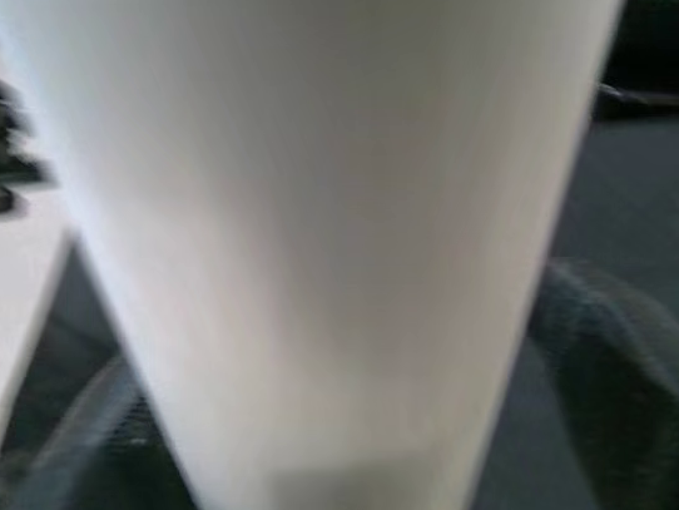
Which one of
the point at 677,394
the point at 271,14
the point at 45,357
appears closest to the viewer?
the point at 271,14

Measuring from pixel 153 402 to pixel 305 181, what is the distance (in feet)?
0.12

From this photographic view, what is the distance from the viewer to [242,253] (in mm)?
46

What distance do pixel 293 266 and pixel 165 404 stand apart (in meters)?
0.03

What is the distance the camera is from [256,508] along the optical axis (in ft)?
0.21

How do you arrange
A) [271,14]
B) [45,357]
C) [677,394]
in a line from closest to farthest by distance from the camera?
[271,14], [677,394], [45,357]

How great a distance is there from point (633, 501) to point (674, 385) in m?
0.02

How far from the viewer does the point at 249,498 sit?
0.205 feet

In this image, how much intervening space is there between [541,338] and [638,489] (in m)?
0.03

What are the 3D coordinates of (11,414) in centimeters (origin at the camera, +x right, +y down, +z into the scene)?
(-14.5, 7.0, 22.6)

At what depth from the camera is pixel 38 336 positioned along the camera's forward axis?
0.26 metres

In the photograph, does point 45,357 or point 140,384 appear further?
point 45,357

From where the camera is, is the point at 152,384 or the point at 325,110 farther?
the point at 152,384

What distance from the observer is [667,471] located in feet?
0.20

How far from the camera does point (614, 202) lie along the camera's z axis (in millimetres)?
334

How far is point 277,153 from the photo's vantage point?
0.132 feet

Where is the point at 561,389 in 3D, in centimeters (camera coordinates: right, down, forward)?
(3.6, 2.1, 8.0)

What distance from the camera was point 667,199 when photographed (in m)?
0.34

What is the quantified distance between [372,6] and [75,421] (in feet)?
0.19

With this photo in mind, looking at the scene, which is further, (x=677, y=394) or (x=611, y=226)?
(x=611, y=226)

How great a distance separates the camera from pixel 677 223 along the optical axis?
0.32 metres

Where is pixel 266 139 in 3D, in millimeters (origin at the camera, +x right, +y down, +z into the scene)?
(-6, -9, 40)
